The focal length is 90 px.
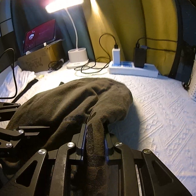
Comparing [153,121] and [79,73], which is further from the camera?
[79,73]

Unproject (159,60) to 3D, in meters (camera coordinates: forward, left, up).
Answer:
(0.273, -0.232, 0.143)

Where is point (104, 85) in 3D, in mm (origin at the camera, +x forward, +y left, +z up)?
(181, -12, 25)

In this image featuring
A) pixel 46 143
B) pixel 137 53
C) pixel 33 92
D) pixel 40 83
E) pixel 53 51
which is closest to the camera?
pixel 46 143

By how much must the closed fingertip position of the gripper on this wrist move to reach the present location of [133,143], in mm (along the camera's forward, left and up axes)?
(13, -68, -35)

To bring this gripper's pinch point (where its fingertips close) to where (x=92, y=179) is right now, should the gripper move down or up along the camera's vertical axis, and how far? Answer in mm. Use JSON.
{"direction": "down", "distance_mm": 27}

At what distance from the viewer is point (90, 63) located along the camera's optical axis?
1.373 feet

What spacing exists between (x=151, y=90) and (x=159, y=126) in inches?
4.67

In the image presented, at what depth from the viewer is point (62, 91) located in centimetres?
14.8

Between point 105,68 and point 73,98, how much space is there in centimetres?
27.4

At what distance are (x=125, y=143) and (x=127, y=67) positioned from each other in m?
0.253

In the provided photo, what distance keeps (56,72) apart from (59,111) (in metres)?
0.344

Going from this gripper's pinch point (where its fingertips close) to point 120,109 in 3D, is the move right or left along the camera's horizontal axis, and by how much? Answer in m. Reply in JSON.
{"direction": "right", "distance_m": 0.033}

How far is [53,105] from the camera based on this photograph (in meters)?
0.124

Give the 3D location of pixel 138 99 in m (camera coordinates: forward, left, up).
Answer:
(0.218, -0.101, -0.003)

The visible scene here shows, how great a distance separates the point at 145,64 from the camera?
0.316 meters

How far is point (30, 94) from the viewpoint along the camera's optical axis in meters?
0.293

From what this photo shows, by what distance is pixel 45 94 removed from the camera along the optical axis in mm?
138

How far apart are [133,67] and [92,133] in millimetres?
289

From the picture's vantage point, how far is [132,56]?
13.02 inches

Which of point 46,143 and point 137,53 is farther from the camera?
point 137,53

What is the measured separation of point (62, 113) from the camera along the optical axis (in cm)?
12.0

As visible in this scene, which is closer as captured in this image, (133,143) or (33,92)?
(133,143)

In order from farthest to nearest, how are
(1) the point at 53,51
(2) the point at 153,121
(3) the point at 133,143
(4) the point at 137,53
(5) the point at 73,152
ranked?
(1) the point at 53,51
(4) the point at 137,53
(2) the point at 153,121
(3) the point at 133,143
(5) the point at 73,152

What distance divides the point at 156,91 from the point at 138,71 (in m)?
0.103

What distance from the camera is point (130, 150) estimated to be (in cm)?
6.6

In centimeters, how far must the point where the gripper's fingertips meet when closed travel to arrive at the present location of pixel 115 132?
5.6
